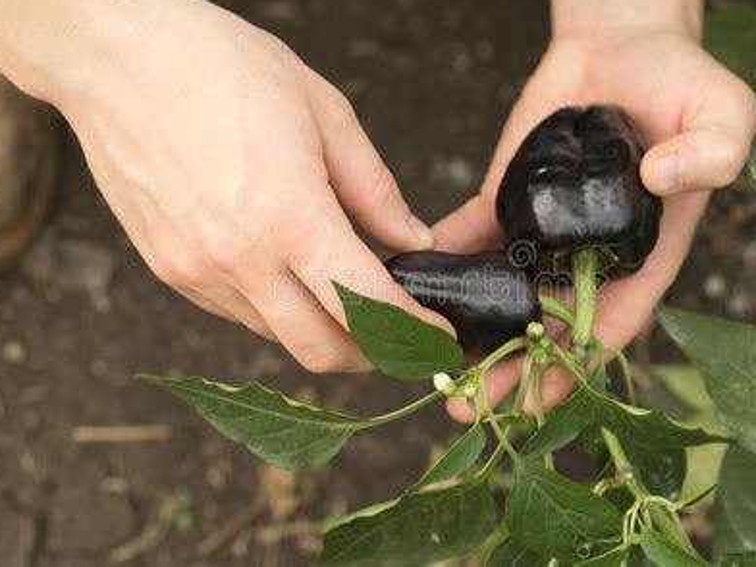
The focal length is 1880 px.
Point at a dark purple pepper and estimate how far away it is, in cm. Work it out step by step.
Position in the image: (581, 188)
Endpoints: (519, 147), (656, 236)
Span in the image = √((656 − 519)² + (236 − 147)²) = 163 px
True span ≈ 6.5 cm
Distance from the camera = focal length × true span ÷ span in the image = 1880 × 6.5 ÷ 163 = 75.0 cm
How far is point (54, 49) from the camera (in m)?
0.731
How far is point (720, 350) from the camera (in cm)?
67.7
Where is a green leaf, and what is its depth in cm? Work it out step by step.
Position in the image: (267, 421)
Endpoints: (139, 377), (344, 444)
Span in the image = √((344 − 139)² + (444 − 377)²) = 216 px
True span ≈ 7.5 cm
Distance from the camera = focal length × true span ÷ span in the image = 1880 × 7.5 ÷ 216 = 65.3 cm
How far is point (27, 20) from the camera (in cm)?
74.0
